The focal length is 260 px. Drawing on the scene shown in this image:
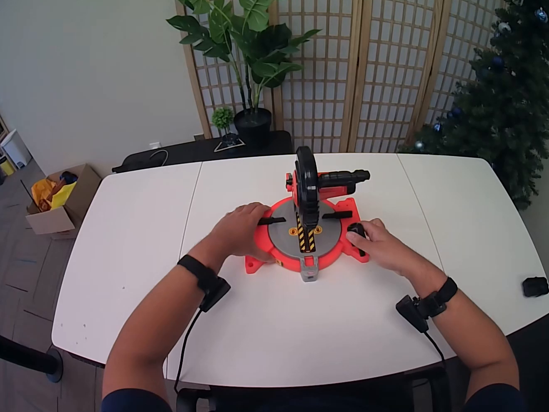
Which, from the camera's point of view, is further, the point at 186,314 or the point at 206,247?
the point at 206,247

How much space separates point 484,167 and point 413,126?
70.9cm

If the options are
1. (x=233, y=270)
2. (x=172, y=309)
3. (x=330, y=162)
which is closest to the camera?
(x=172, y=309)

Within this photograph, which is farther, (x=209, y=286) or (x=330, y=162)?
(x=330, y=162)

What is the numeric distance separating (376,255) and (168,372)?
1.444 ft

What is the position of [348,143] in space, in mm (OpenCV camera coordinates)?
(417, -363, 1387)

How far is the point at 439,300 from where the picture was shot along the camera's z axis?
30.4 centimetres

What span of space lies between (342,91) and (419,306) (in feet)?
3.63

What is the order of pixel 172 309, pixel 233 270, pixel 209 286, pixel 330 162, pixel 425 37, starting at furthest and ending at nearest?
pixel 425 37, pixel 330 162, pixel 233 270, pixel 209 286, pixel 172 309

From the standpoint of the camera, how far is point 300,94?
46.20 inches

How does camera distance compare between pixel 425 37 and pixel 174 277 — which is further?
pixel 425 37

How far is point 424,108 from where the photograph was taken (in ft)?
3.85

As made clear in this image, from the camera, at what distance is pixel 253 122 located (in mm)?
1158

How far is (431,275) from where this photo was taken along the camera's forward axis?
32.1 centimetres

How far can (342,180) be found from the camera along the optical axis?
0.36 m

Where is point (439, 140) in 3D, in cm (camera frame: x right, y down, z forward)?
(77.9, -32.6, 100.7)

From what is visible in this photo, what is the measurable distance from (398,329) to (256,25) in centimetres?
103.9

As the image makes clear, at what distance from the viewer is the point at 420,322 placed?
1.112 feet

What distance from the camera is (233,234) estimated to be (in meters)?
0.44

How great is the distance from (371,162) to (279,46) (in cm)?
69.0

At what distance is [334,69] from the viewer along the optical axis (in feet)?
3.49

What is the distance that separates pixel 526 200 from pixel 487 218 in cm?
73.1

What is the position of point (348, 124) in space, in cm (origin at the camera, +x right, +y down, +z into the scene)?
(39.2, -44.4, 128.9)
